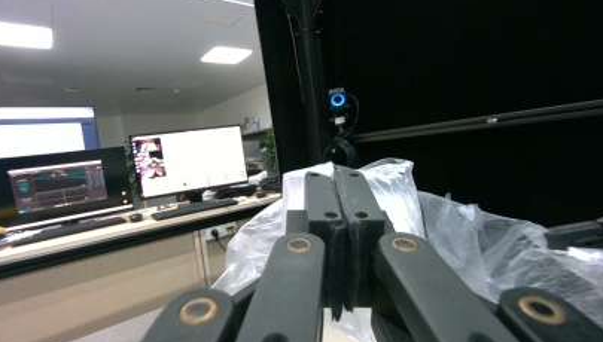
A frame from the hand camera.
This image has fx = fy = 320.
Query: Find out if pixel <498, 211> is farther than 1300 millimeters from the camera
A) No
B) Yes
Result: A) No
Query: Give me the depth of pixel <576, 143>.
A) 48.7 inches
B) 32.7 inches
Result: B) 32.7 inches
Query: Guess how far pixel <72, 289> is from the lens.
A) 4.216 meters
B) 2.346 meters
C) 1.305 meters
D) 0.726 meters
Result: C) 1.305 meters
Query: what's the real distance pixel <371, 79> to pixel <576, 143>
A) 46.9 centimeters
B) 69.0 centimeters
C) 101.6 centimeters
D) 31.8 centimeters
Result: B) 69.0 centimeters
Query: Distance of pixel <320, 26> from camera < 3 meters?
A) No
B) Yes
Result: B) Yes
